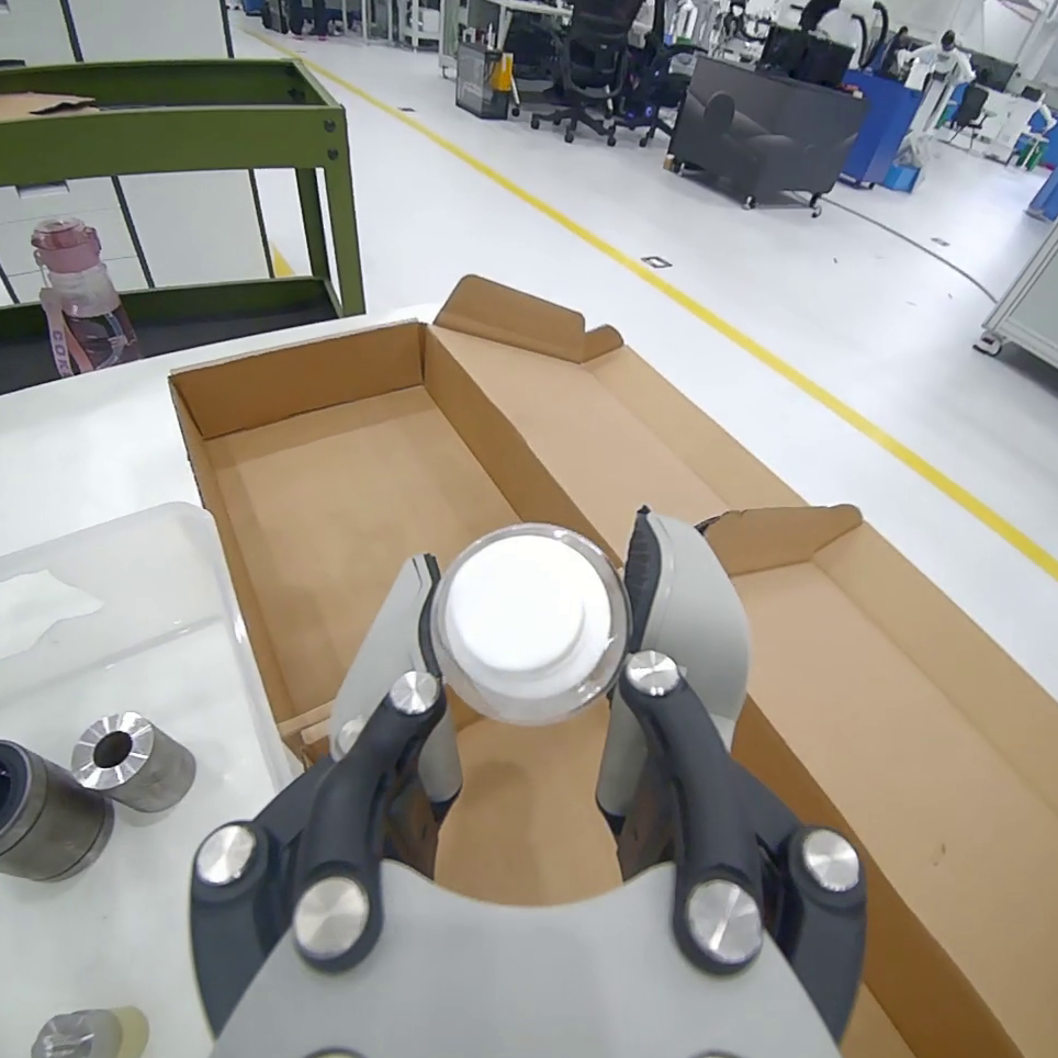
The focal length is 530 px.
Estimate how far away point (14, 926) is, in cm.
23.4
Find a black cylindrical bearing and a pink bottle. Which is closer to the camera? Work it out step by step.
Black cylindrical bearing: at (35, 831), depth ≈ 21.8 cm
Pink bottle: at (89, 327), depth ≈ 70.0 cm
Comparison: 21.8 < 70.0
Closer: black cylindrical bearing
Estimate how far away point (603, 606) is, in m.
0.10
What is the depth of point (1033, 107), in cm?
472.2
